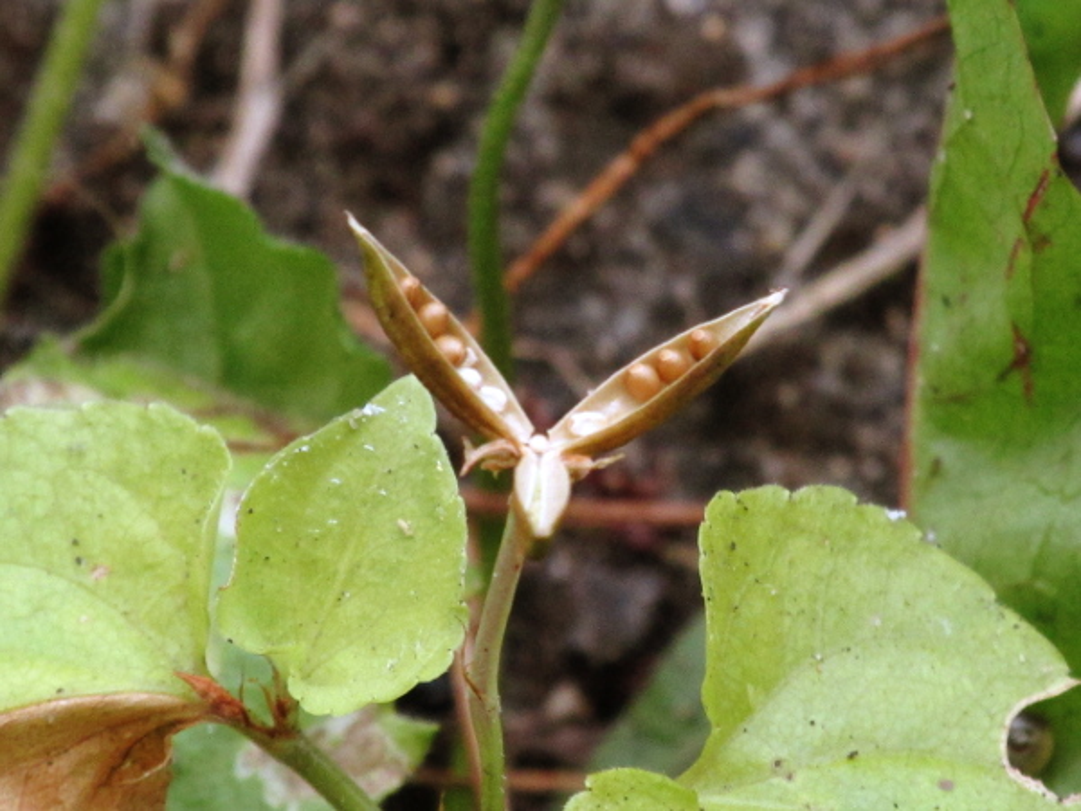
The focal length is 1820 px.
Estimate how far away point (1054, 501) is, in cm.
10.5
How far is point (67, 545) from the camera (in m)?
0.093
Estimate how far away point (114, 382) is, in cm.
13.2
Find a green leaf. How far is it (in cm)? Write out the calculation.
Location: (352, 555)
Edges: (316, 710), (399, 382)
Size in pixels = √((399 − 316)² + (710 − 382)²) = 338 px
Physical size ≈ 1.7 cm
Distance = focal length × physical size / size in pixels = 1820 × 1.7 / 338 = 9.2 cm
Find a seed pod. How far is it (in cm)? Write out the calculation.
Location: (640, 417)
Edges: (561, 449), (782, 300)
Size in pixels = √((782 − 561)² + (449 − 300)²) = 267 px
Physical size ≈ 1.3 cm
Distance = focal length × physical size / size in pixels = 1820 × 1.3 / 267 = 8.9 cm
